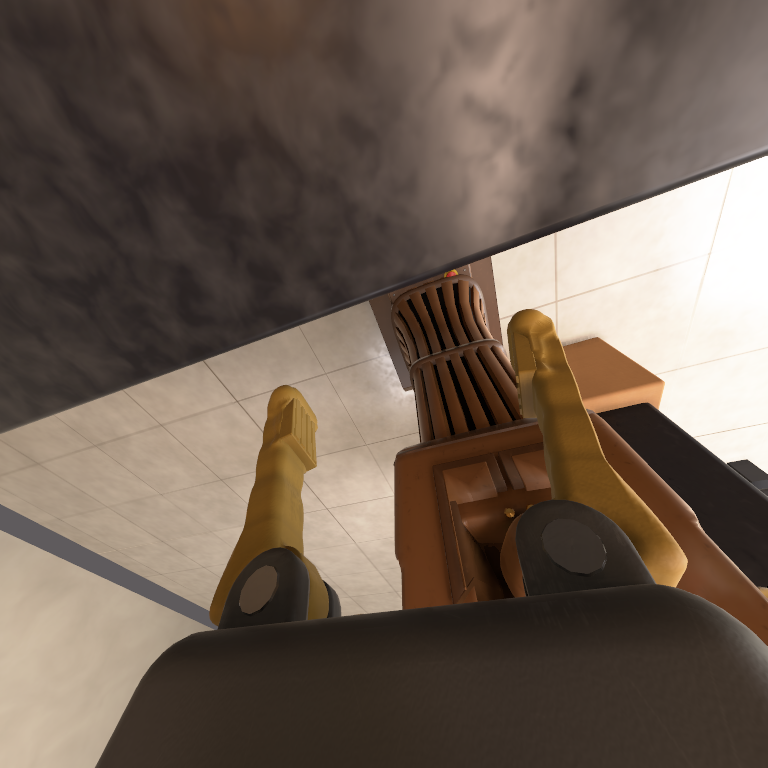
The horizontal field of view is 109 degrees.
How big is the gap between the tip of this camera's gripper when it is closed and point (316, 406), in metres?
1.439

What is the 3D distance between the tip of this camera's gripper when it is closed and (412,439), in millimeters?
1554

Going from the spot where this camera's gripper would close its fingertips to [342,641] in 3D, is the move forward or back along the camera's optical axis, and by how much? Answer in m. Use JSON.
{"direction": "back", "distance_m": 0.097}

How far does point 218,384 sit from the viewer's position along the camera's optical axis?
56.99 inches

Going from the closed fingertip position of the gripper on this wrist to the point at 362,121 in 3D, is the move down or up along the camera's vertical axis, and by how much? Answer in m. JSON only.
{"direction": "up", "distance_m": 0.210}

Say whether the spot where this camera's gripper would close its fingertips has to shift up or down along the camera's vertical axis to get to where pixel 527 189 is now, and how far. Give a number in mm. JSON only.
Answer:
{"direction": "up", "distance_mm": 170}

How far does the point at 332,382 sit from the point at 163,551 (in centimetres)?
263.2

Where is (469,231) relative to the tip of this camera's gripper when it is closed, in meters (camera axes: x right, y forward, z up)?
(0.075, 0.129, 0.143)

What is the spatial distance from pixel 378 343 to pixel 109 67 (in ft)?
3.604

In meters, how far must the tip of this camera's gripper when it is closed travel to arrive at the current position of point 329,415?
1.463

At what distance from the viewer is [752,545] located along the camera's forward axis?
0.609 meters

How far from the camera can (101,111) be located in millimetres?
223

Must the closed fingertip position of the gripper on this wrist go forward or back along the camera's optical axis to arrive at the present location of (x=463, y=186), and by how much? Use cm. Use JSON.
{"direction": "forward", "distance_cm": 11.0}

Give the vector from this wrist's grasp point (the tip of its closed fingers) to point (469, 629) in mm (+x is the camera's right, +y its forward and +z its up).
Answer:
(3, -101, -36)

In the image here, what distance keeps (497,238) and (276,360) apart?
1.267 m

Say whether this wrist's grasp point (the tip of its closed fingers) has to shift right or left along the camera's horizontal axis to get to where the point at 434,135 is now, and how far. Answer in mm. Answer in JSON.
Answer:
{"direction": "right", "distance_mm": 34}

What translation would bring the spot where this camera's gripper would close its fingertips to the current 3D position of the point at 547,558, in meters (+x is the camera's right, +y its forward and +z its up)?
(0.020, -0.088, -0.035)

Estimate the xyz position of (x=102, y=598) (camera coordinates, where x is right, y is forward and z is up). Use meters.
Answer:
(-2.969, 2.874, -2.262)

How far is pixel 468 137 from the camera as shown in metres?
0.226

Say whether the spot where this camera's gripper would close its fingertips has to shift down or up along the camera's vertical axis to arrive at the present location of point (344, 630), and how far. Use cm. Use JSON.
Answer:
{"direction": "down", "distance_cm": 4.1}
